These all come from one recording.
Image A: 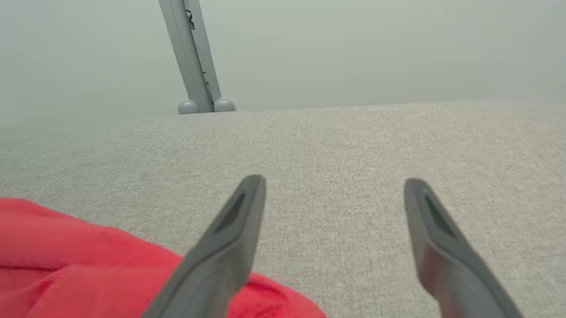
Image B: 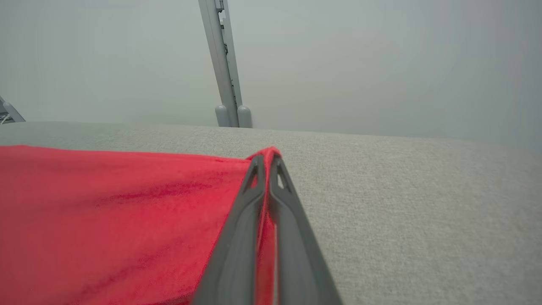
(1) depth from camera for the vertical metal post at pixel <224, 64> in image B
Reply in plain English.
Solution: The vertical metal post at pixel <224, 64> in image B lies at roughly 544 millimetres from the camera.
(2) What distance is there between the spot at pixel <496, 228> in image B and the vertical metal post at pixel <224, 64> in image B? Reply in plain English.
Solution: The spot at pixel <496, 228> in image B and the vertical metal post at pixel <224, 64> in image B sit about 575 millimetres from each other.
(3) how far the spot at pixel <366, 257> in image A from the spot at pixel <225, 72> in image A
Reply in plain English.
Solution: The Euclidean distance from the spot at pixel <366, 257> in image A to the spot at pixel <225, 72> in image A measures 553 millimetres.
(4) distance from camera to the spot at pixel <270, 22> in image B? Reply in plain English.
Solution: The spot at pixel <270, 22> in image B has a depth from the camera of 453 millimetres.
